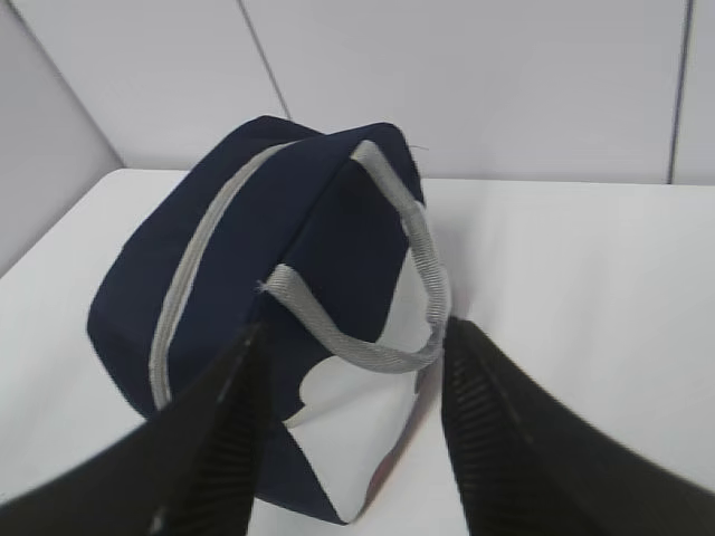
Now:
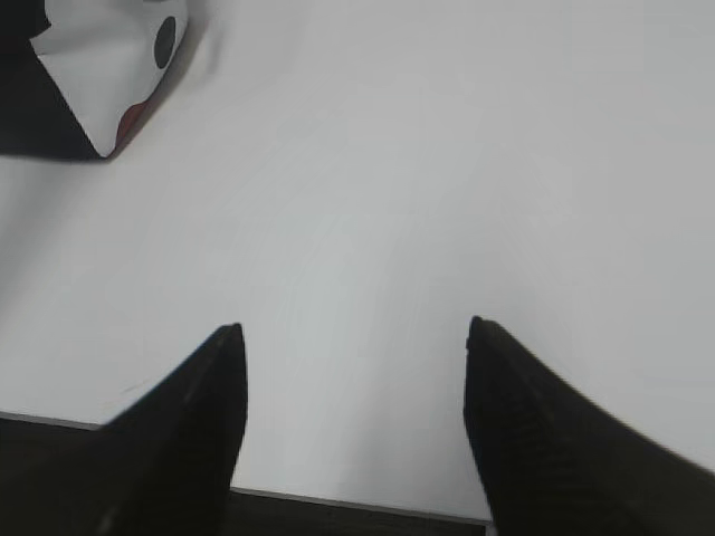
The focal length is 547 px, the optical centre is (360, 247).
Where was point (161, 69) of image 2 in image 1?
[417, 394]
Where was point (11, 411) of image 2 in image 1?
out of view
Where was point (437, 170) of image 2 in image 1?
out of view
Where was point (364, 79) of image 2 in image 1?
[689, 433]
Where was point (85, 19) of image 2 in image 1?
[341, 387]
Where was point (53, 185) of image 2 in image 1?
out of view
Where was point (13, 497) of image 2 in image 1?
on the gripper
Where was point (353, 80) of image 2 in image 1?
[672, 433]
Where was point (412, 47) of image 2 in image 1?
out of view
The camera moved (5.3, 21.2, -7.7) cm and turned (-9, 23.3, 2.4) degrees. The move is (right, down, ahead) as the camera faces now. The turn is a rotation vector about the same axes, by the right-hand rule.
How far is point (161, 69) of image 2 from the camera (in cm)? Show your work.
Same point in image 1: (417, 394)
Lens distortion: small
Corrected for the turn = (417, 394) rotated by (9, -23.3, -2.4) degrees = (195, 310)
Disparity in y = 310 - 69 = 241 px
Pixels from centre = 310 - 247 = 63 px
Depth = (focal length · move down - pixels from centre · move ahead) / disparity = (547 · 21.2 - 63 · (-7.7)) / 241 = (11596.4 - (-485.1)) / 241 = 12081.5 / 241 = 50.1 cm
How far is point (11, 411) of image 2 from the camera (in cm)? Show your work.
Same point in image 1: out of view, so can't triangulate
Estimated depth ≈ 35.4 cm
